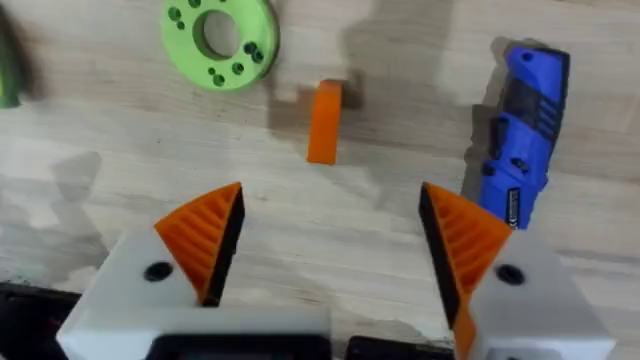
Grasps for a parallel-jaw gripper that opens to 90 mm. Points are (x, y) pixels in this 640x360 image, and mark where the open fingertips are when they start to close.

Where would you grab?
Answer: [[297, 120], [353, 126]]

